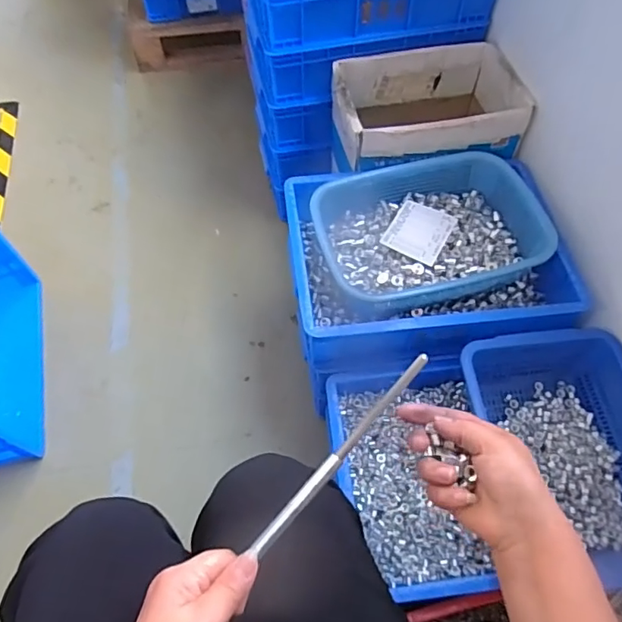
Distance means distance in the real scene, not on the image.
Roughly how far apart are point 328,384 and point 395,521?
0.21m

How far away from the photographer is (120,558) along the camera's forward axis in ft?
1.41

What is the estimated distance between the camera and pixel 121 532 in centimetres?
44.3

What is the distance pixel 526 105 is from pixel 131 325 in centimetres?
85.9

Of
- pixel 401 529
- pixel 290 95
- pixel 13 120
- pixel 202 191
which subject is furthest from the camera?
pixel 13 120

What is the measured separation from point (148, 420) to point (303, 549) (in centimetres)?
55.1

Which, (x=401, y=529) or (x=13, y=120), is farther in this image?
(x=13, y=120)

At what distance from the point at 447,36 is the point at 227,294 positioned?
65.7 cm

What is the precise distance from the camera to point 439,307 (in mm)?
792

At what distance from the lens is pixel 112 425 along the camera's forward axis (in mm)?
947

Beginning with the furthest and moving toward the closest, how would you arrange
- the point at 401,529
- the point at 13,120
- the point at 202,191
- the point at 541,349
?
the point at 13,120, the point at 202,191, the point at 541,349, the point at 401,529

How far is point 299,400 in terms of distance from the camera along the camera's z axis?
3.173ft

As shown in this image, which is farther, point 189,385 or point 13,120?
point 13,120

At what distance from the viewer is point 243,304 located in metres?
1.10

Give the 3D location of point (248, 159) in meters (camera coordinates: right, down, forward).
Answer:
(-0.156, -0.376, 1.278)

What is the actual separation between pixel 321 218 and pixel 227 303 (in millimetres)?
395

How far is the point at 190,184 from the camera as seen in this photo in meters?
1.27

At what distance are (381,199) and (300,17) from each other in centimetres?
32.2

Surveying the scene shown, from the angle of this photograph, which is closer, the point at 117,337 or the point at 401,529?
the point at 401,529

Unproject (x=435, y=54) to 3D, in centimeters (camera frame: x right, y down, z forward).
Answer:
(22.2, -45.6, 91.7)

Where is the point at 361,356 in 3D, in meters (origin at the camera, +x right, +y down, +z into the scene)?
(0.075, 0.069, 0.768)

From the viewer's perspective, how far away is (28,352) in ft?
3.41

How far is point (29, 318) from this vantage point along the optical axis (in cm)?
107.4
